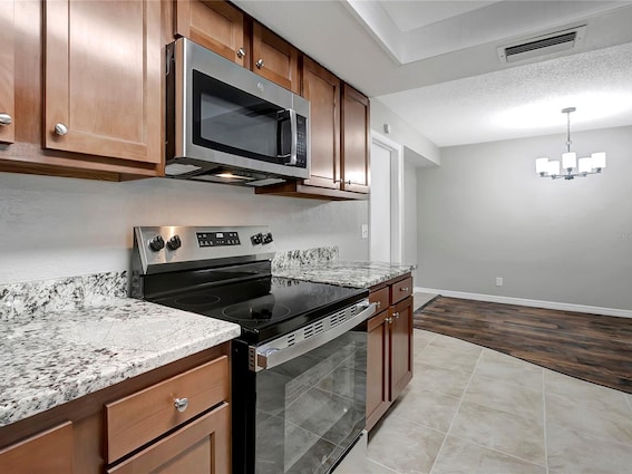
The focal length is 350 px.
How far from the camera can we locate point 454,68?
226 cm

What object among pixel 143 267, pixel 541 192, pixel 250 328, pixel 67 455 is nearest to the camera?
pixel 67 455

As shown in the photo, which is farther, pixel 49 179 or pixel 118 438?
pixel 49 179

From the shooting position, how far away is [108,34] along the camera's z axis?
3.34 feet

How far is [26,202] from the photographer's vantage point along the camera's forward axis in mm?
1098

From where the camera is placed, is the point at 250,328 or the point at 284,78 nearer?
the point at 250,328

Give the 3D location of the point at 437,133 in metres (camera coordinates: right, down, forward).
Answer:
(1.64, -1.41, 4.85)

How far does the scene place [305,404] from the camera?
1322 mm

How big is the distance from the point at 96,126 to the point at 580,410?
120 inches

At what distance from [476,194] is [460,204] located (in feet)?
0.86

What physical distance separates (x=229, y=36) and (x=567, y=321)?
4.89 meters

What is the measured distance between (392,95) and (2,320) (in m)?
3.28

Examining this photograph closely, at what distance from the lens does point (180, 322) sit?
106 cm

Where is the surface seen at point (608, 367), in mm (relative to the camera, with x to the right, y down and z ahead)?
(2441, 1094, 3060)

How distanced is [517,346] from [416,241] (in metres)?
2.67

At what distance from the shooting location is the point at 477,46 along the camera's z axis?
1985 millimetres

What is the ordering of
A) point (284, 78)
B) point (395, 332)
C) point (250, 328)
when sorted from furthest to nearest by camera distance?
point (395, 332), point (284, 78), point (250, 328)

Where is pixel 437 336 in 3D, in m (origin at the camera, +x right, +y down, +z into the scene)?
(1.28, 1.05, 3.79)

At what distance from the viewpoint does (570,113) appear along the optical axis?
3.99 metres

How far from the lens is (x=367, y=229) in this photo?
10.9ft

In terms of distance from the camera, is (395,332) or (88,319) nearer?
(88,319)

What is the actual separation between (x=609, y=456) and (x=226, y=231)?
2305 mm

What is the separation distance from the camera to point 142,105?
111 centimetres
